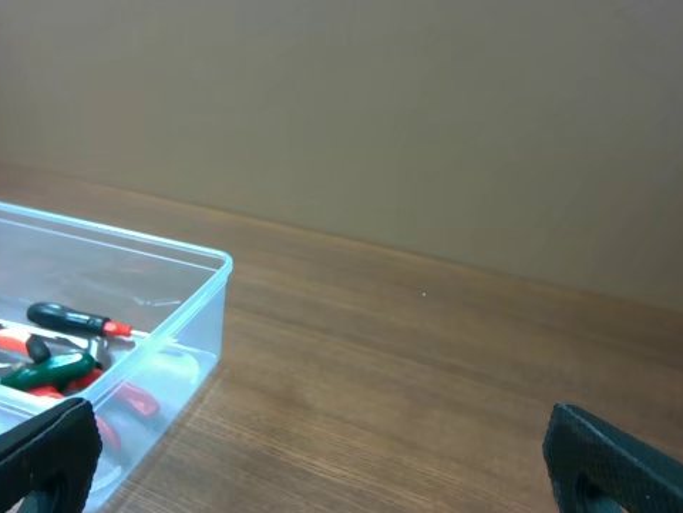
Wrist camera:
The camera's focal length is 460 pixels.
Is distance camera to the spot at pixel <185, 185> smaller than 300 mm?
=> No.
the depth at the spot at pixel <410, 455>?
=> About 335 mm.
Give the depth of the spot at pixel <238, 362> relative to the camera.
=> About 403 mm.
Camera-to-spot at pixel <10, 423> range?
=> About 228 mm.
How far apart are the spot at pixel <47, 114> and the spot at pixel <10, 423> in real space, point to point?
=> About 692 mm.
what's the real distance the spot at pixel <660, 221> to the spot at pixel <410, 455>
=> About 419 mm.
Which is closer to where the photo was taken from, the spot at pixel <660, 221> or the spot at pixel <47, 114>?
=> The spot at pixel <660, 221>.
Range to the spot at pixel <594, 170>?
=> About 539 mm.
